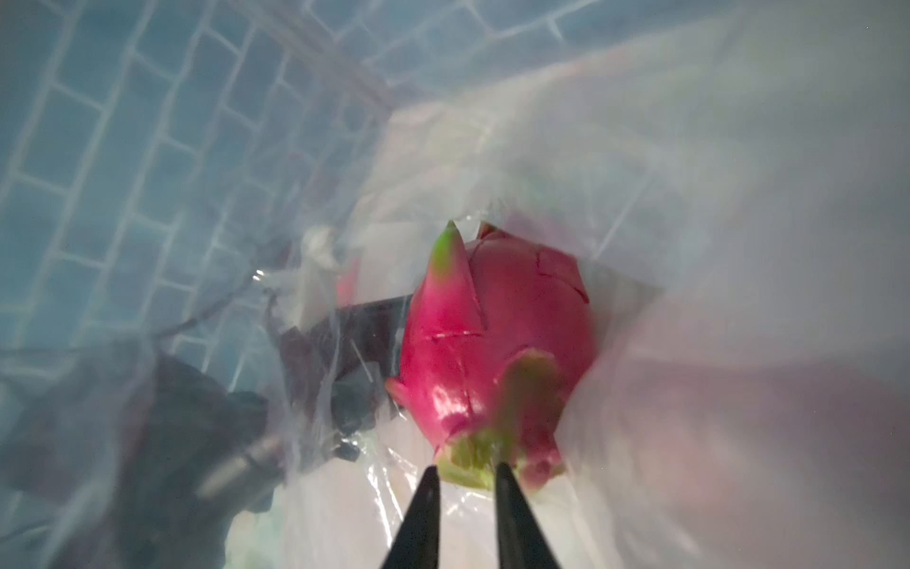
Robot, how far forward along the gripper's pointing direction is the dragon fruit from your fingertips? Use a full sentence. Answer: In the pointing direction, the distance still to close between the jaws and the dragon fruit is 2.1 centimetres.
Before grasping the dragon fruit, what lateral and vertical alignment move is needed? Use a full sentence. Answer: Before approaching the dragon fruit, the arm must first move 0.2 centimetres to the right and 0.7 centimetres up.
